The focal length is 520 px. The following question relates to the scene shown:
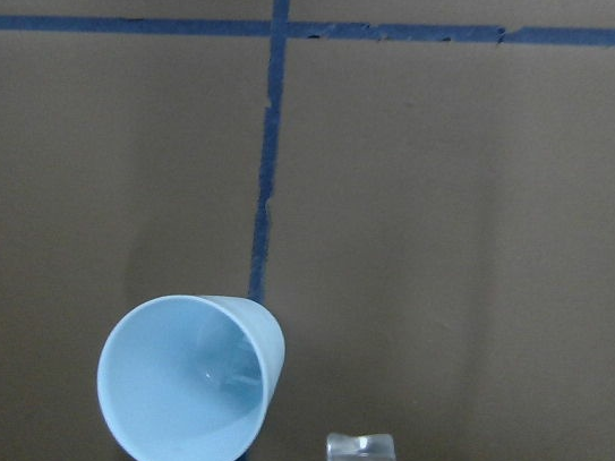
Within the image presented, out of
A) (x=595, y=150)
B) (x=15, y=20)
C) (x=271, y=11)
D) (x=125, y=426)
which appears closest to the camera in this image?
(x=125, y=426)

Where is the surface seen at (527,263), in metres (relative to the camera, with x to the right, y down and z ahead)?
(0.119, 0.018, 0.283)

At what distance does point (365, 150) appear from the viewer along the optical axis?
29.8 centimetres

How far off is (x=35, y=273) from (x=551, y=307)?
1.004 feet

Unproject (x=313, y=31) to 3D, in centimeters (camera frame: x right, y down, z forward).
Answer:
(0.3, -11.7, 30.4)

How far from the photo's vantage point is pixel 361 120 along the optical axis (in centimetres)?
29.8

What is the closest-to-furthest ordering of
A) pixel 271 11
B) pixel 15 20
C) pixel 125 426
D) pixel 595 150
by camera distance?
pixel 125 426
pixel 595 150
pixel 271 11
pixel 15 20

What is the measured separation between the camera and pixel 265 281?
12.08 inches

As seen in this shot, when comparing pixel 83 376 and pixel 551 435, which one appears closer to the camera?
pixel 551 435

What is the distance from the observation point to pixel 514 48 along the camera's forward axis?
285 millimetres

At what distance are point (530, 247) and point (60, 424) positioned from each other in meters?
0.30

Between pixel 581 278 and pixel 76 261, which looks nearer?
pixel 581 278

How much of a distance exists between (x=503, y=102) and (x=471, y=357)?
0.14 metres

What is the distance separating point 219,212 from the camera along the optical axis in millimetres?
312

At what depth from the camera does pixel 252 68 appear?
0.31 meters

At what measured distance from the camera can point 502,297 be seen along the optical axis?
28.5 cm

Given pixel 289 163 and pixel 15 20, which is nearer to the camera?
pixel 289 163

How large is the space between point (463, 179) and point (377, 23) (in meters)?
0.10

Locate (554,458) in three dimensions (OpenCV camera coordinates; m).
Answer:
(0.131, 0.121, 0.278)

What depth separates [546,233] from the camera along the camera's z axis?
0.28 meters

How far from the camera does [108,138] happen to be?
325 millimetres

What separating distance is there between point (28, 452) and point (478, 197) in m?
0.31

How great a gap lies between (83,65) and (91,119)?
0.04 m
